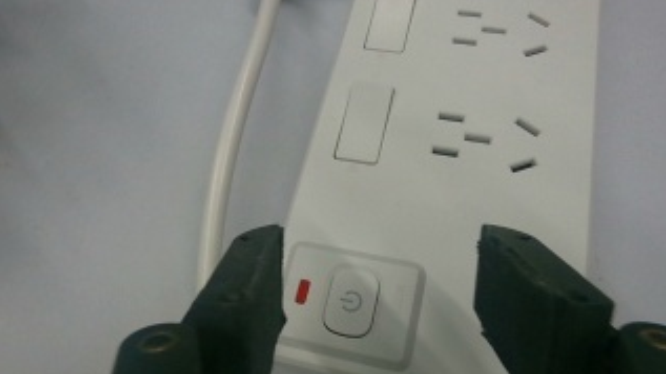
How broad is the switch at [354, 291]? 13 mm
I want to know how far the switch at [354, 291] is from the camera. 123 mm
